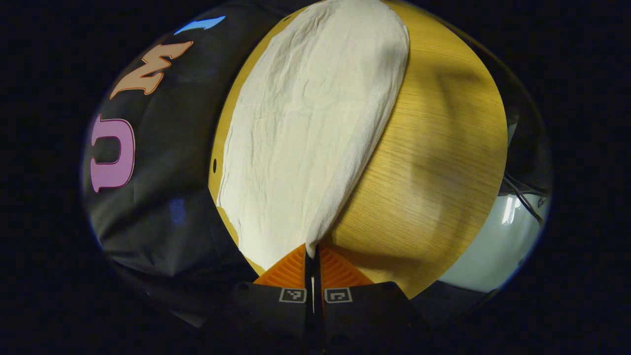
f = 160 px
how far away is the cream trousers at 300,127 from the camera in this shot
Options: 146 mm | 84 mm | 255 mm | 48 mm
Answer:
146 mm
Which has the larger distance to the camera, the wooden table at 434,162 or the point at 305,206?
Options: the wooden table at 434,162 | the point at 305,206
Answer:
the point at 305,206
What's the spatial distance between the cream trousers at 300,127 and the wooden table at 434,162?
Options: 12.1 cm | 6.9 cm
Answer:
12.1 cm
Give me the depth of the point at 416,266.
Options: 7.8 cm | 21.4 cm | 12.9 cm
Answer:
7.8 cm
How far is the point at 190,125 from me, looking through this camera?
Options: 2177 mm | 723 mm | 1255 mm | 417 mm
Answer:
417 mm
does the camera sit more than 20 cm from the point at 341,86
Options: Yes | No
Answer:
No
